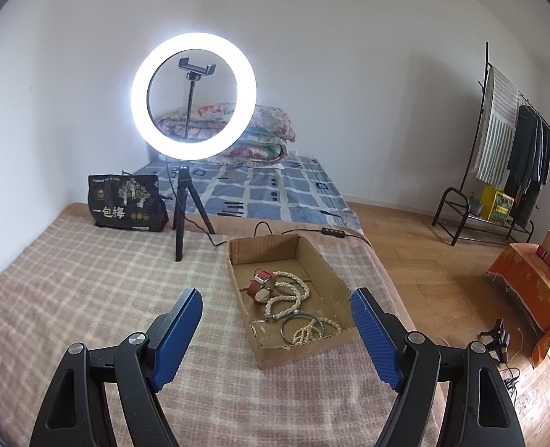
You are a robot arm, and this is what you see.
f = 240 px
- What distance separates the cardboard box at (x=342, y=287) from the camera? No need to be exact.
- ~39 centimetres
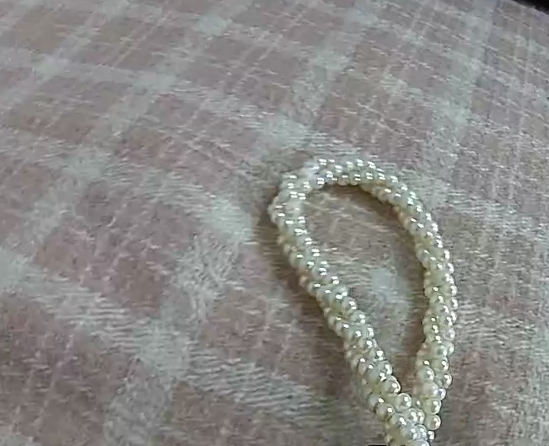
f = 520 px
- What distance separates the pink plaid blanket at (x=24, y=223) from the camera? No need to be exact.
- ~14 centimetres
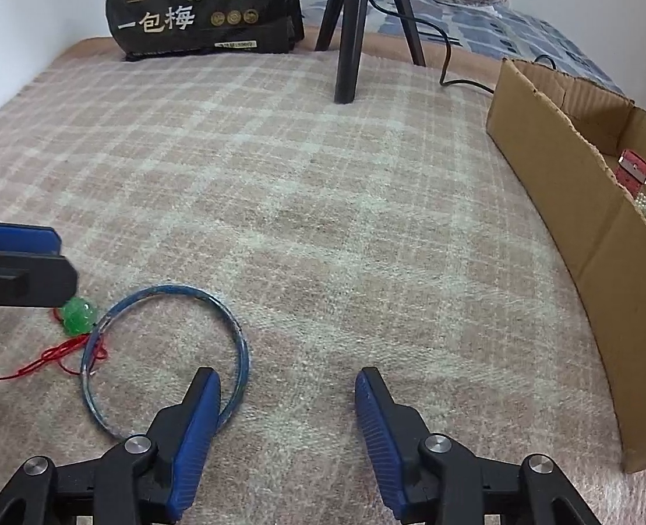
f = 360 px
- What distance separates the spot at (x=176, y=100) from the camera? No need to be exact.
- ~26 centimetres
